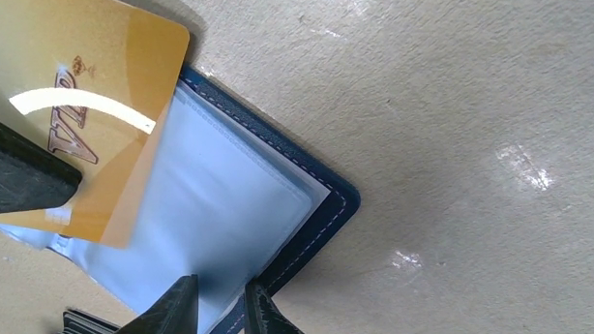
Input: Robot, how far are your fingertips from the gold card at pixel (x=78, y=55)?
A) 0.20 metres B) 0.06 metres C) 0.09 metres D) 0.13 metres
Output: C
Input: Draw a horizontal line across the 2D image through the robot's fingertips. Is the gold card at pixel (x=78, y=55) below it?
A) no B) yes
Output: A
